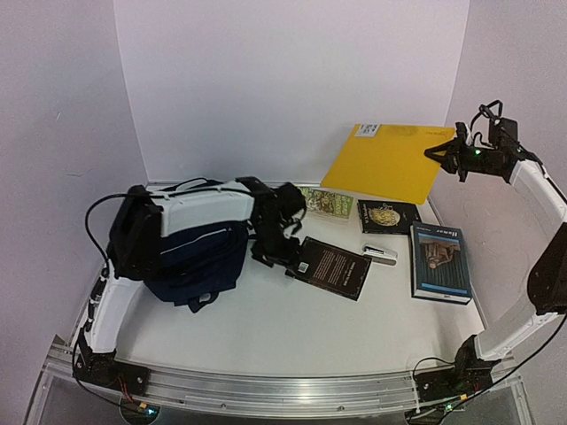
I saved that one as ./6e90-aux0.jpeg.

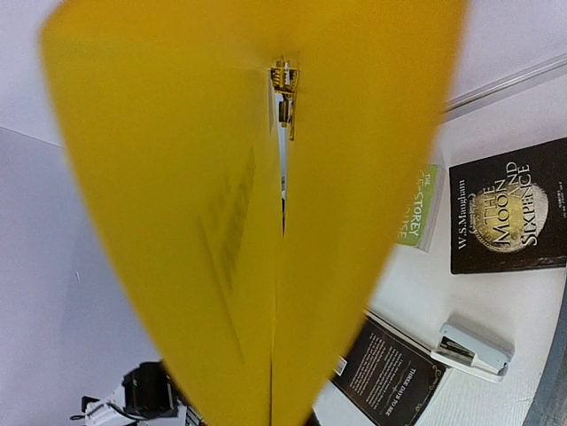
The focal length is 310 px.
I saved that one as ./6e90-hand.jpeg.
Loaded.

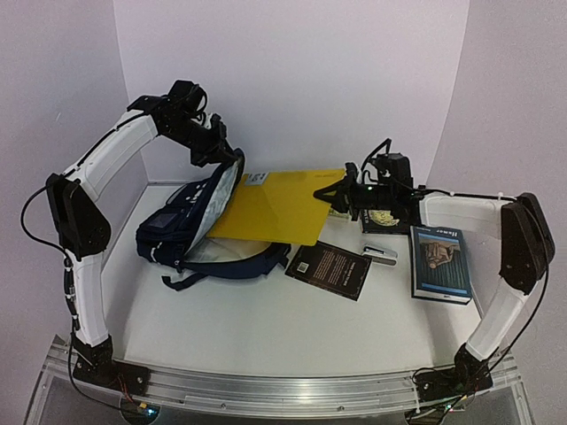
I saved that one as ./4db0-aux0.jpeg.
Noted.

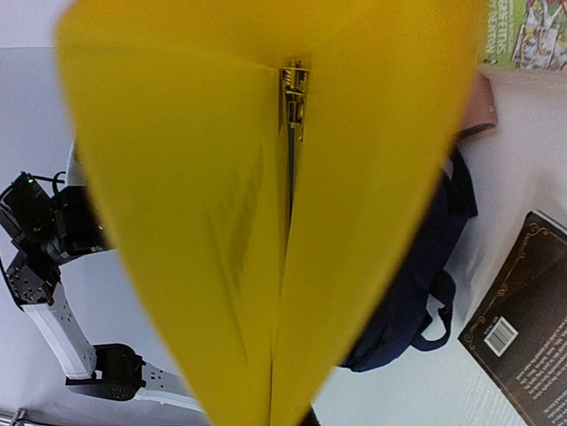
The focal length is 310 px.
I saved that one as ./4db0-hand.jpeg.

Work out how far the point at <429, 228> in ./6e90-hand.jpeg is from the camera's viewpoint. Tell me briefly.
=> Maybe 41.6 cm.
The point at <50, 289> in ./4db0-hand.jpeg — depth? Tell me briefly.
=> It's roughly 32.1 cm from the lens.
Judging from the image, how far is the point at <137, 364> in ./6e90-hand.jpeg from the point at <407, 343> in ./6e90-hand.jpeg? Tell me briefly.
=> Straight line: 82.6 cm.
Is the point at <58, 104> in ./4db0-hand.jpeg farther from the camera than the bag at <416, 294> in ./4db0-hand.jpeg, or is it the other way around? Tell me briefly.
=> The point at <58, 104> in ./4db0-hand.jpeg.
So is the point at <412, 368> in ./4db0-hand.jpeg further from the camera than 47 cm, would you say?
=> No.
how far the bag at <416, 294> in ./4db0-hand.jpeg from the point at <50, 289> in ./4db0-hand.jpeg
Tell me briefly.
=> ~42.9 cm
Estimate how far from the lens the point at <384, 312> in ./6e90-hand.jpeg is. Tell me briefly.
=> It's 44.6 cm away.
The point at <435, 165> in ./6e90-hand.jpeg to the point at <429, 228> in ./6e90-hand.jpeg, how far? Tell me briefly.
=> Roughly 9.7 cm in a straight line.
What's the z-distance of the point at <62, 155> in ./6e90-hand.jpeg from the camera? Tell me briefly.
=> That's 80.3 cm.
